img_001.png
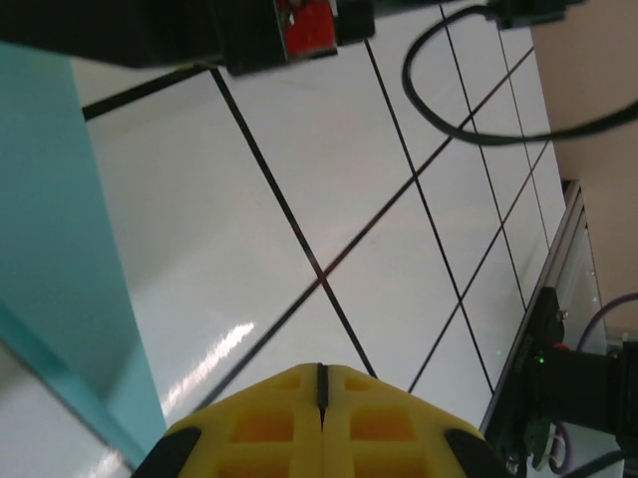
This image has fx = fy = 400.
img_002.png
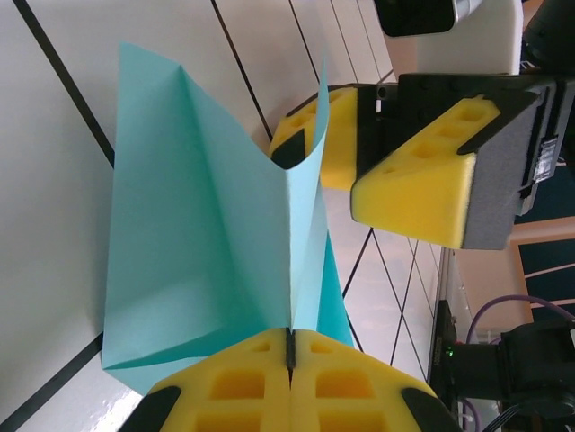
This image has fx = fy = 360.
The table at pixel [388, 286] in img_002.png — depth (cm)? 33.7
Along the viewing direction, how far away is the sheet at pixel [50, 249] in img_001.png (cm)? 10.9
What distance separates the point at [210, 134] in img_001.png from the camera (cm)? 14.4
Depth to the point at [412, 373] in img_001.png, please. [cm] 23.6
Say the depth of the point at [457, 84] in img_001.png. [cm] 28.5
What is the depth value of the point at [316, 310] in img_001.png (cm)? 18.1
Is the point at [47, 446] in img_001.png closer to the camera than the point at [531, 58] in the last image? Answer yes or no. yes
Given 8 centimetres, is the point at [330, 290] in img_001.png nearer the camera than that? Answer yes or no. no
